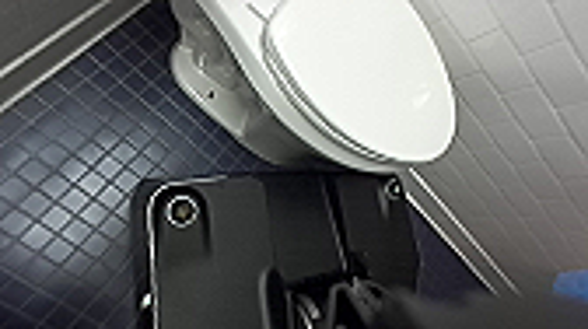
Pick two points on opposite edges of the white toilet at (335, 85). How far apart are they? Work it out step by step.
Actual size ~ 67.6 cm
Opposite edges: (180, 85), (449, 85)
Size in the image = 449 - 180 = 269 px
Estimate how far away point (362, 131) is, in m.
0.55
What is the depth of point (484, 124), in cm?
81.1
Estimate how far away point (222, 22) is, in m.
0.50
